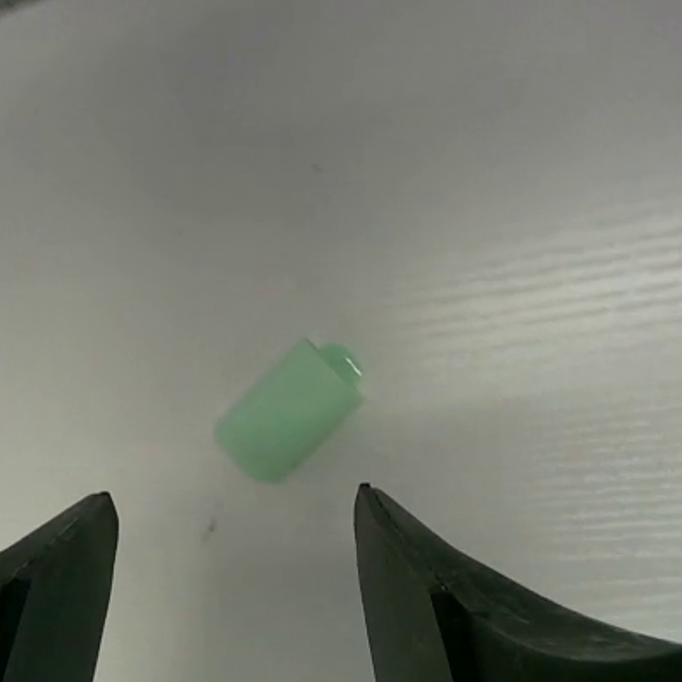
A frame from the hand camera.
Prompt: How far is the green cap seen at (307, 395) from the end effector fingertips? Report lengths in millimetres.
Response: 61 mm

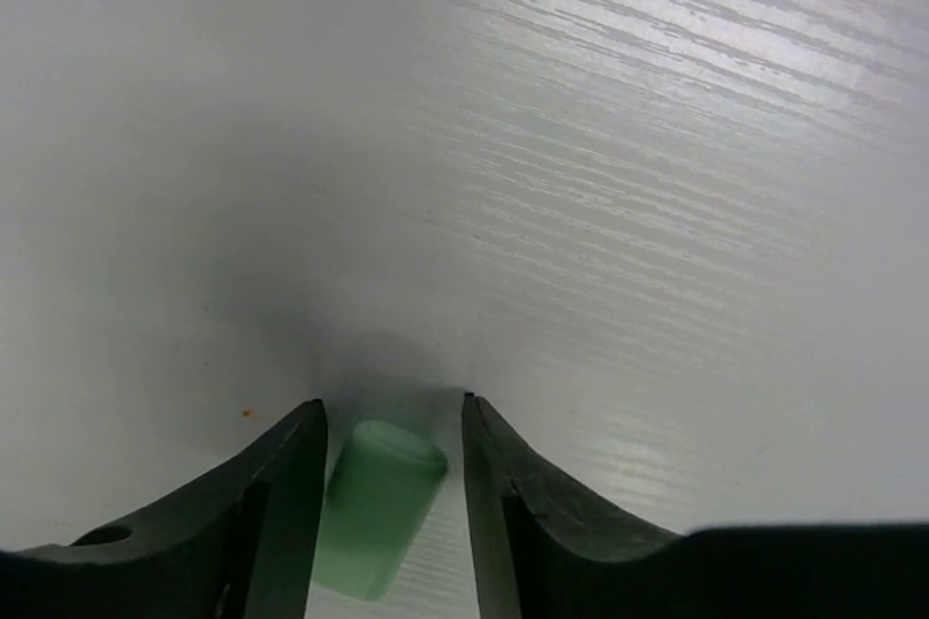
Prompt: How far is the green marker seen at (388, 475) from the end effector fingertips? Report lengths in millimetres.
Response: 15 mm

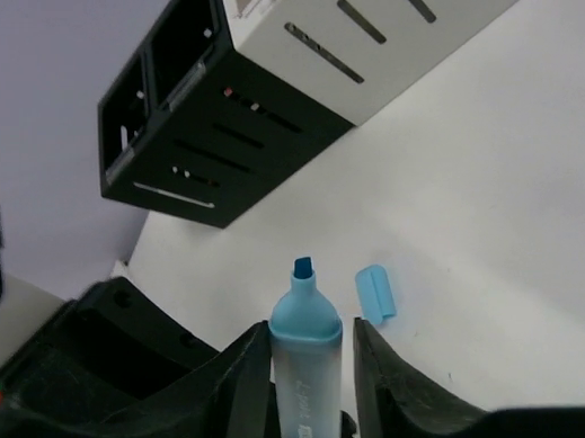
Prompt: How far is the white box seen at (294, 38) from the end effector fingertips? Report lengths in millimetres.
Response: 212 mm

